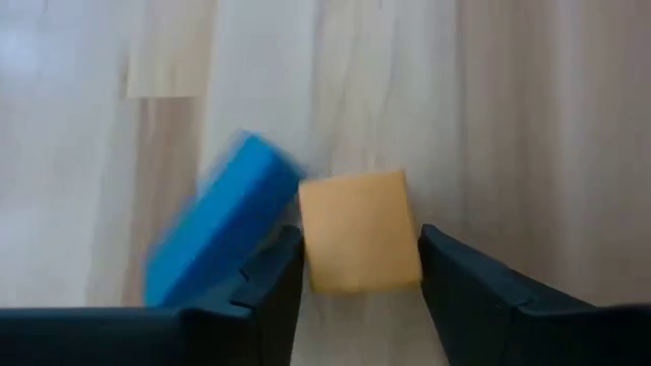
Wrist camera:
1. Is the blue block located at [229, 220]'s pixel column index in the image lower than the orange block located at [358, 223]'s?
Yes.
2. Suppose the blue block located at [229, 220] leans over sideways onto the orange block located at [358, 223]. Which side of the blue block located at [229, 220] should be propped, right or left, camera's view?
Right.
